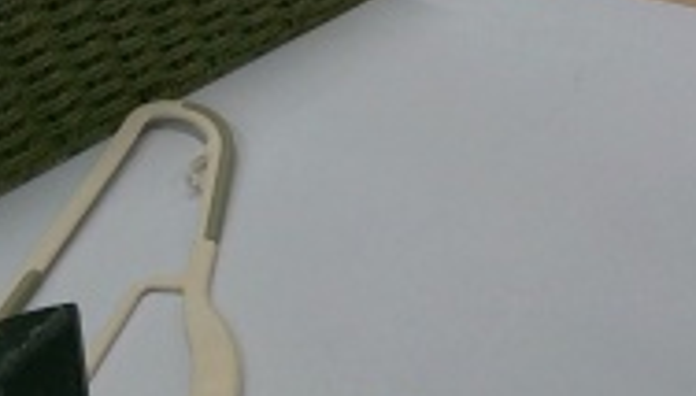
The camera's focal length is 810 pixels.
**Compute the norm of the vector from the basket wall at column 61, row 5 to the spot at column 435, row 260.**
Around 23.0 cm.

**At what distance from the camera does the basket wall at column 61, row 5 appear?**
Around 41.1 cm.

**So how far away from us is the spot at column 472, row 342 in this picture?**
Around 28.1 cm.

